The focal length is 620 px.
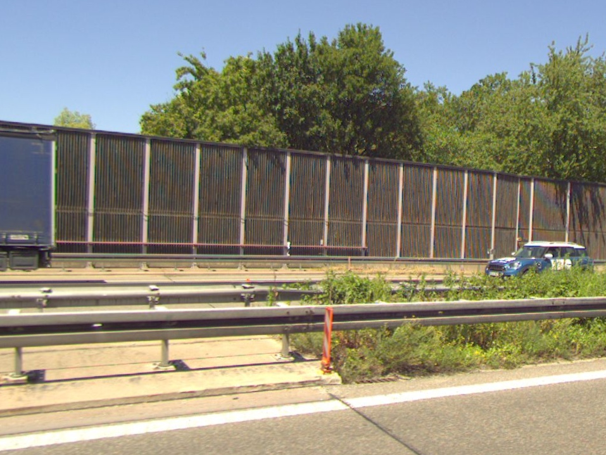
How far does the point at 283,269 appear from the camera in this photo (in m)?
27.1

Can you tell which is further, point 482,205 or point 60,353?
point 482,205

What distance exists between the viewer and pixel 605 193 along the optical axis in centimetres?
3780

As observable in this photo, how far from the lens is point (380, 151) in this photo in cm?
3149

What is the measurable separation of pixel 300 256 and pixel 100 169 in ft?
36.5

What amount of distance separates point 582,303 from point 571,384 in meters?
2.96

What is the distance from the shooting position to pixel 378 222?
3067 cm

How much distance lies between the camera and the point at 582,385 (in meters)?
6.29

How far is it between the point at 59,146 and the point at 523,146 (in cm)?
2792

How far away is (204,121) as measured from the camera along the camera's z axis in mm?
28881

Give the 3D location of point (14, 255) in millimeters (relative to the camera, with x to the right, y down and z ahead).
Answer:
(-7474, 717, 17690)

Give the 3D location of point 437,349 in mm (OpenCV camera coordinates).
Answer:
(1634, 1430, 7413)

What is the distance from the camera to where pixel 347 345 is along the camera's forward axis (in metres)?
6.92

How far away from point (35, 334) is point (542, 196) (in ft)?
112

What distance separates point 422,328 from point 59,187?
43.8 ft

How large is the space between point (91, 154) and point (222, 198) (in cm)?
973

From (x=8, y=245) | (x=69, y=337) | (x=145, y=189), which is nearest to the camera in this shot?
(x=69, y=337)

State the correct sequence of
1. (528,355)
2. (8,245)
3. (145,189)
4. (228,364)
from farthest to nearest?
1. (145,189)
2. (8,245)
3. (528,355)
4. (228,364)

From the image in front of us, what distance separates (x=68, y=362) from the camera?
7.04 meters

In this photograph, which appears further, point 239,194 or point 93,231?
point 239,194

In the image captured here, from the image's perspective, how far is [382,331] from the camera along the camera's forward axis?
7243 mm

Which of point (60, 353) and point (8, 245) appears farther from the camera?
point (8, 245)

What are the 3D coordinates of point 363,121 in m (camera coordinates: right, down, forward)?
(2.96, -4.85, 29.79)
